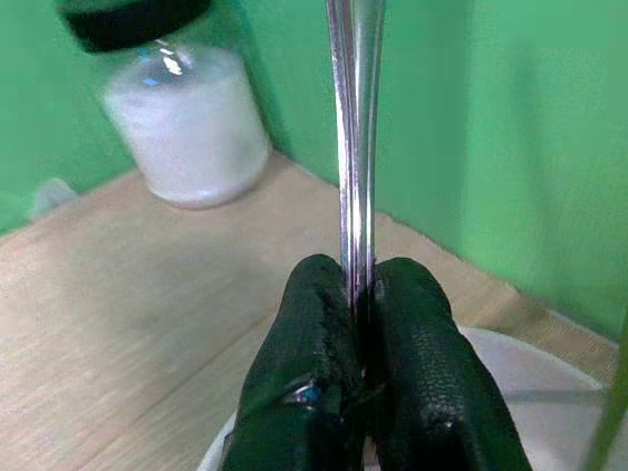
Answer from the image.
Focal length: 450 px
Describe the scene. A black gripper holds a shiny metal object, which looks like a utensil handle, above a round white dish. A clear jar with white contents and a black lid stands on a light wood-look surface. The backdrop behind it is green.
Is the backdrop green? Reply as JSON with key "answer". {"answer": "yes"}
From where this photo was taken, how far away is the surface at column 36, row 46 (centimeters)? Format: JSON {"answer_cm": 33.0}
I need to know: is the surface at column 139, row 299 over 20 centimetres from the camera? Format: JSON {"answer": true}
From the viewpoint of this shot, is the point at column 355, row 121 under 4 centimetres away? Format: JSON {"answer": false}
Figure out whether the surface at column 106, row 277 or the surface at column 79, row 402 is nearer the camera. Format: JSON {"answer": "surface at column 79, row 402"}
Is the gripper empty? No, it's holding something.
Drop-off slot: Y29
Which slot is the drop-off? Y29
